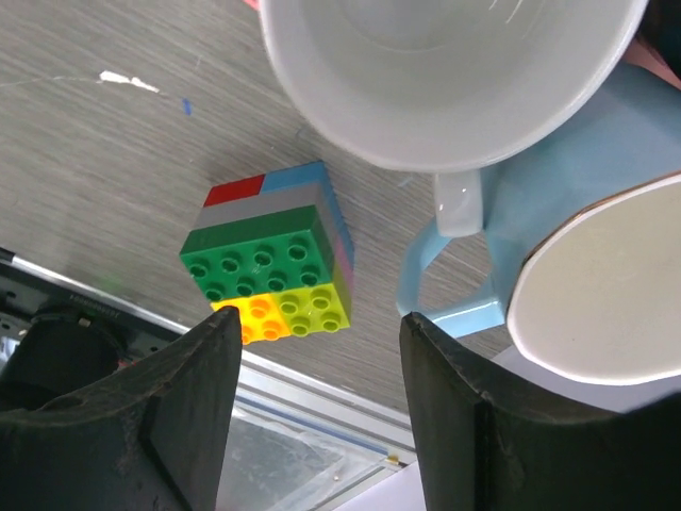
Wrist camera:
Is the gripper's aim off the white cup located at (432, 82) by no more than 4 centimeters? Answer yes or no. no
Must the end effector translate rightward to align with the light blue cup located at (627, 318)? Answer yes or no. yes
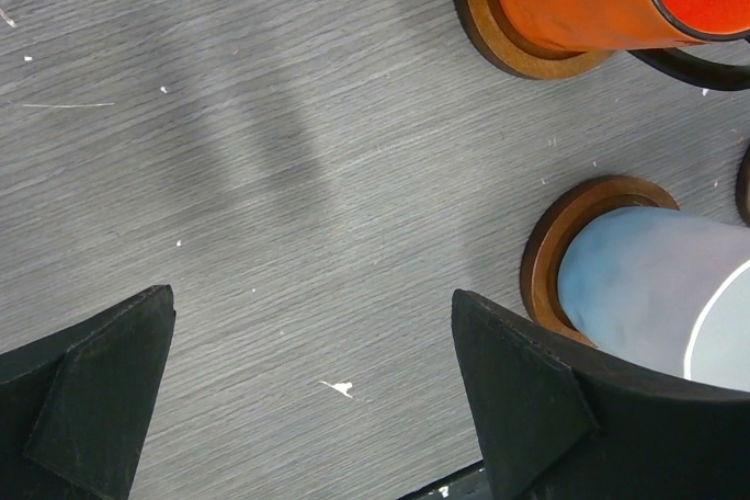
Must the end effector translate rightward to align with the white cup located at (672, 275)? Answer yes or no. yes
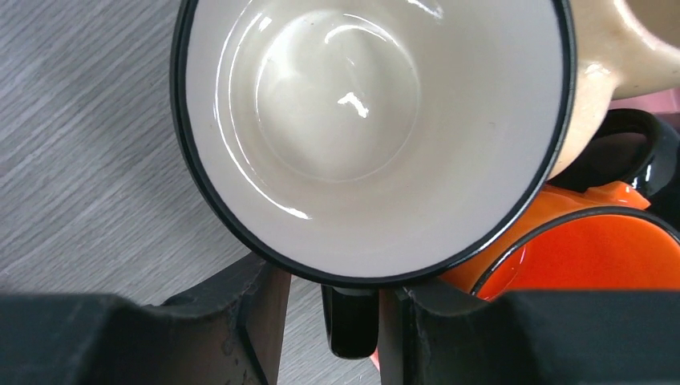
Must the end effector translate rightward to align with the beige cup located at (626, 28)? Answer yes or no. yes
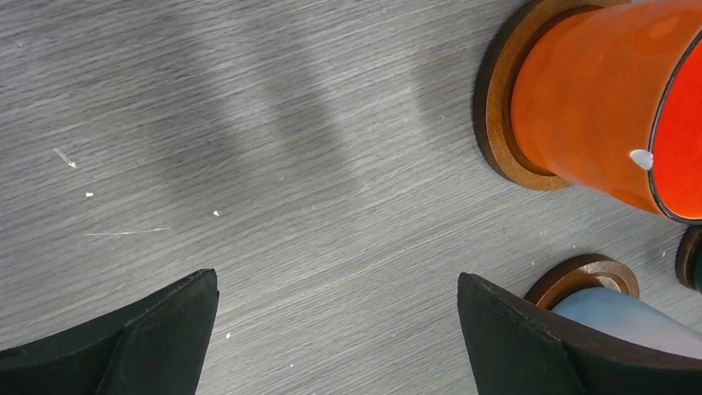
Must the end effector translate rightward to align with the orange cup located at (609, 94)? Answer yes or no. yes
